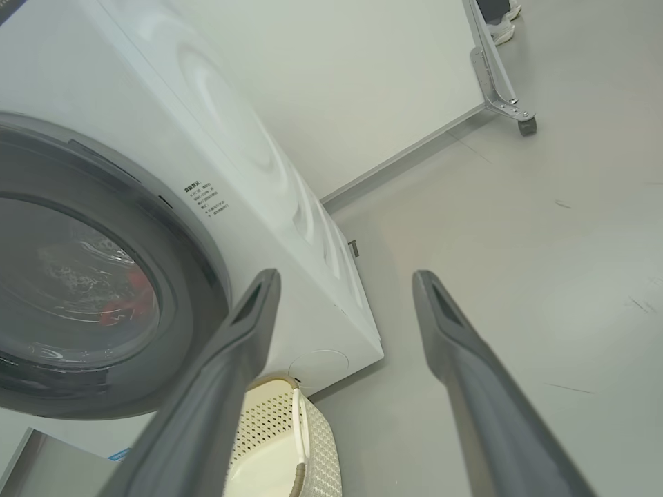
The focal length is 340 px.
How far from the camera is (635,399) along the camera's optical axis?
1.255 feet

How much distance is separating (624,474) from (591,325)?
18.7cm

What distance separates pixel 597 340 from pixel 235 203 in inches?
19.77

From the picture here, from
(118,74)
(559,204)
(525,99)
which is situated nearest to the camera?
(118,74)

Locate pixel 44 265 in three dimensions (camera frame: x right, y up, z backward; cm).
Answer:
(-33.3, -2.0, -38.5)

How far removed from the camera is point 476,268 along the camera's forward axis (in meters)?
0.640

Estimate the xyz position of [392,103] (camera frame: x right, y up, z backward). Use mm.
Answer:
(164, 392, -916)

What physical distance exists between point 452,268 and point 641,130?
47.8 centimetres

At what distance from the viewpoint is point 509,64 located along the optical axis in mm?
1190

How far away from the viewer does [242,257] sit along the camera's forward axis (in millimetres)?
416

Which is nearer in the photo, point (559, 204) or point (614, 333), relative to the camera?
point (614, 333)

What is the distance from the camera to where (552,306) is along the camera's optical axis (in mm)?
514

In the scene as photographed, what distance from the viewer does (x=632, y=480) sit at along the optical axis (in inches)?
13.24

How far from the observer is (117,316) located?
43.0cm

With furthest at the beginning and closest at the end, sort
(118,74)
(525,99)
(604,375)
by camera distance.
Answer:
(525,99), (604,375), (118,74)

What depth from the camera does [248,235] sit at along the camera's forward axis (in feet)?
1.318

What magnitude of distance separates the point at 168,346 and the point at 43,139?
0.257 meters

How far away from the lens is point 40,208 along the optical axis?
13.29 inches

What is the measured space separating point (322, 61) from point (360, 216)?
16.31 inches

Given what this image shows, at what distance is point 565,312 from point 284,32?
2.640 feet

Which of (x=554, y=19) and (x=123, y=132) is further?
(x=554, y=19)

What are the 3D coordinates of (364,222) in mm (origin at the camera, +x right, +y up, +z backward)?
(90, 73, -955)

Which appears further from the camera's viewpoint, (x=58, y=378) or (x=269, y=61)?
(x=269, y=61)
